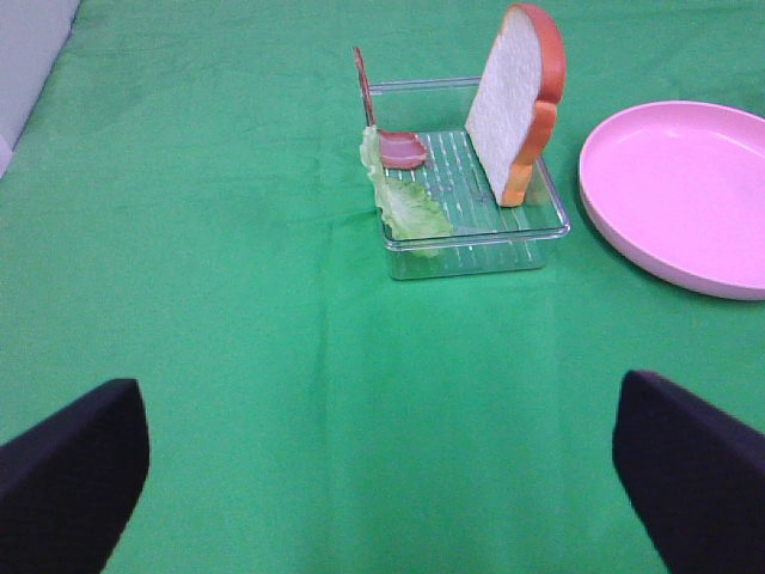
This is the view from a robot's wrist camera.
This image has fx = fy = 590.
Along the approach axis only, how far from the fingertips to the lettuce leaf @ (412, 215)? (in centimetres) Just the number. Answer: 35.7
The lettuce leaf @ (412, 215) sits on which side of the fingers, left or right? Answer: right
